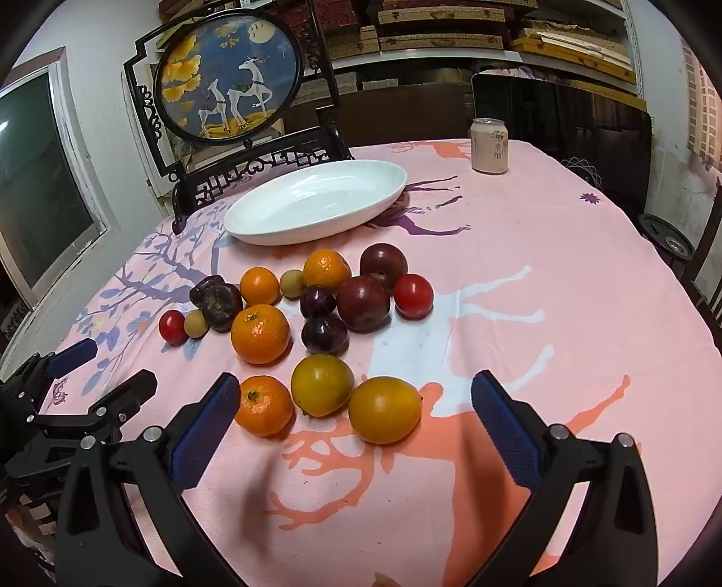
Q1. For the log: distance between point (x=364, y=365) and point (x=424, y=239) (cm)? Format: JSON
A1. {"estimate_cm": 15.6}

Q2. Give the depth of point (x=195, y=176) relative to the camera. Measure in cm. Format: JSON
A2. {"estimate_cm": 47.5}

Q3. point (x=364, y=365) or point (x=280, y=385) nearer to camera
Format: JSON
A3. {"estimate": "point (x=280, y=385)"}

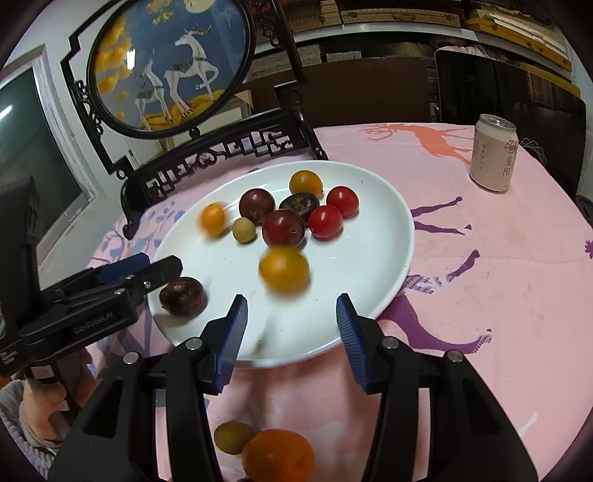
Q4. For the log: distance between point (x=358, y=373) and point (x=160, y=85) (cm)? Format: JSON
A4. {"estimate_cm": 43.0}

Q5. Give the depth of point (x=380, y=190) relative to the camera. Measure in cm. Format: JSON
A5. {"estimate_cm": 21.4}

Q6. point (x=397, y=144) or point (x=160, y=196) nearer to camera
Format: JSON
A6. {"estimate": "point (x=397, y=144)"}

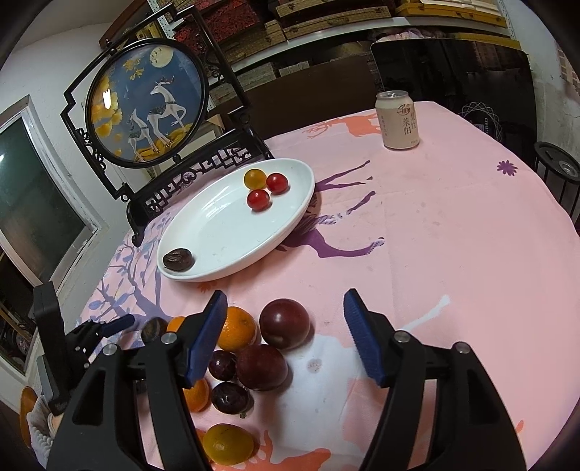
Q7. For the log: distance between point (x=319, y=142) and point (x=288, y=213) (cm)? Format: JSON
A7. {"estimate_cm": 23.3}

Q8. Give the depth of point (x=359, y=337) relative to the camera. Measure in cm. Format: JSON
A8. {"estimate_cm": 9.1}

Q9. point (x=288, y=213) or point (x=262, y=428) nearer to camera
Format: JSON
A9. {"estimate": "point (x=262, y=428)"}

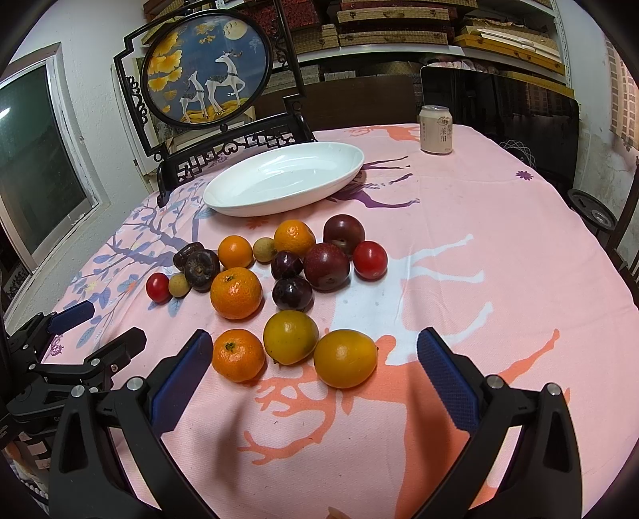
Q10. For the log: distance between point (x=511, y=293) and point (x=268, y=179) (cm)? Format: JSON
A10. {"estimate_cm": 39.3}

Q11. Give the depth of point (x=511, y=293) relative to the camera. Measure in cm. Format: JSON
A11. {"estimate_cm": 15.5}

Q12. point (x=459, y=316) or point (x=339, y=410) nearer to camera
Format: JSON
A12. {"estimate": "point (x=339, y=410)"}

